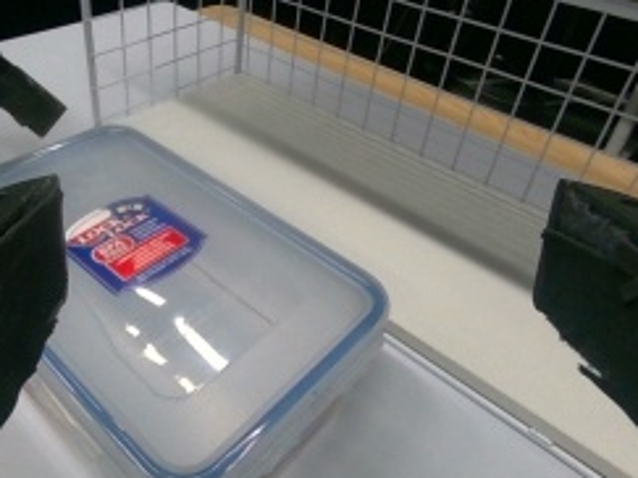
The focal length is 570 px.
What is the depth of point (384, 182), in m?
0.398
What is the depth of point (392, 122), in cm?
47.6
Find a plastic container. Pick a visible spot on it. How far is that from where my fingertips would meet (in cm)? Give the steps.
Where the fingertips would meet: at (288, 214), depth ≈ 11.2 cm
Plastic container: at (219, 332), depth ≈ 21.1 cm
Forward = object depth − fingertip depth = 21.1 − 11.2 = 9.9 cm
Right of the fingertips ≈ -1.8 cm
Down from the fingertips ≈ 5.0 cm
Straight-line distance = √(forward² + right² + down²) = √(9.9² + (-1.8)² + 5.0²) = 11.2 cm
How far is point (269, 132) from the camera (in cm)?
44.1
